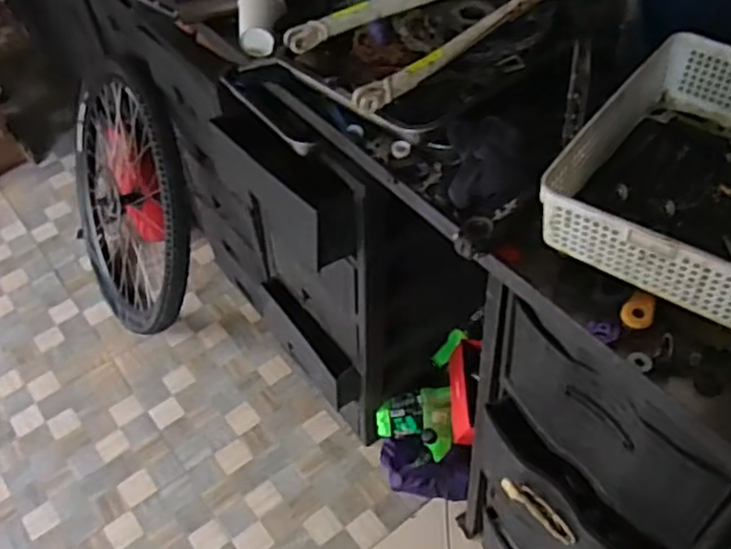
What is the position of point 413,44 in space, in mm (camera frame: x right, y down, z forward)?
(61, -286, 880)

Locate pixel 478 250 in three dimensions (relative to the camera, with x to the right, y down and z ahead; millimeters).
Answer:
(122, -26, 751)

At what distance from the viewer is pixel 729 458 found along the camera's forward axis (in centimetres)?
62.1

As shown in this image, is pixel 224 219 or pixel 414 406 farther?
pixel 224 219

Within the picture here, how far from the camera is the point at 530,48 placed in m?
0.836

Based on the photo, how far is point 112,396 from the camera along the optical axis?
171.6 cm

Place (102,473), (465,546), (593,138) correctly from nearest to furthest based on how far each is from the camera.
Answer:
(593,138)
(465,546)
(102,473)

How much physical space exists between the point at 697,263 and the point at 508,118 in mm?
281

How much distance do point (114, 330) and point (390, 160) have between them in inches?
46.47

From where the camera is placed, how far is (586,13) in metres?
0.896

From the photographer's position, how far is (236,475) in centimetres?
155.8

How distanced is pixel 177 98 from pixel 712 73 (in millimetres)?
1016

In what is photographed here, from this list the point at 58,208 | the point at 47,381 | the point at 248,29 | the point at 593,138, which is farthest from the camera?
the point at 58,208

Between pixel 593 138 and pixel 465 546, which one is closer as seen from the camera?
pixel 593 138

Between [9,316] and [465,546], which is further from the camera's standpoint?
[9,316]

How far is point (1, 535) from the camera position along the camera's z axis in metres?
1.499

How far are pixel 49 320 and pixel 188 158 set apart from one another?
2.105 ft

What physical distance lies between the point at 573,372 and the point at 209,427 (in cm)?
107.1

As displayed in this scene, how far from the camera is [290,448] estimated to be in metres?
1.598

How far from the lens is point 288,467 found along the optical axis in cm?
156.5

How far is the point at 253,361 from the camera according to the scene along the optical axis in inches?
68.82

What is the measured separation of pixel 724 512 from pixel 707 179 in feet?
1.155

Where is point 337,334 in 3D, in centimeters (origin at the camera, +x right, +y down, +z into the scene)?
(-5.5, 12.1, 140.4)
